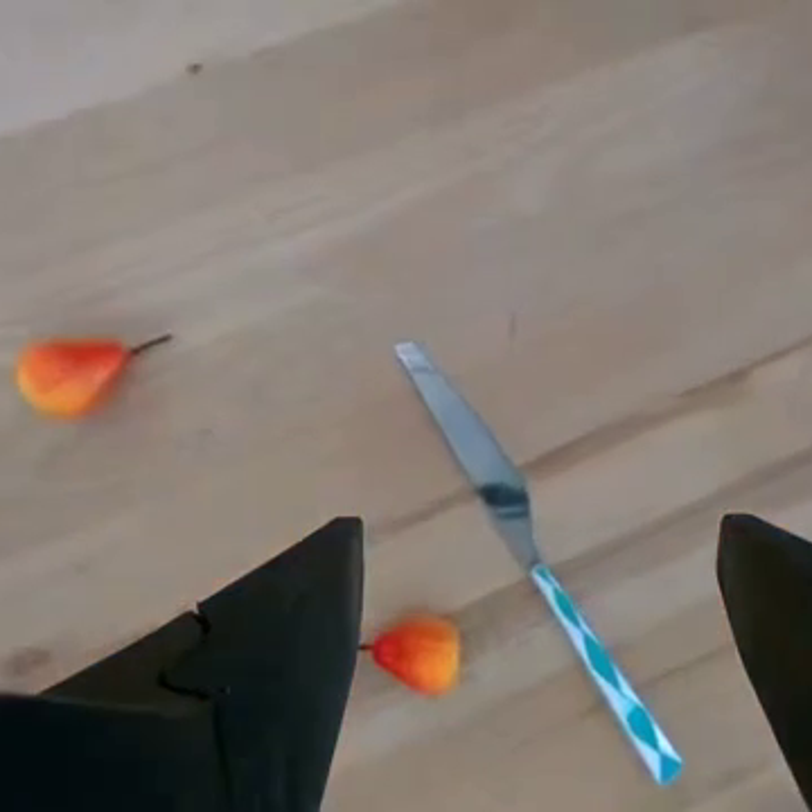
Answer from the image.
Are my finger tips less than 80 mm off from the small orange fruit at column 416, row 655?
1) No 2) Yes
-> 1)
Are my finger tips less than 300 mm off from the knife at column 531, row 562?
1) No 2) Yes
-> 2)
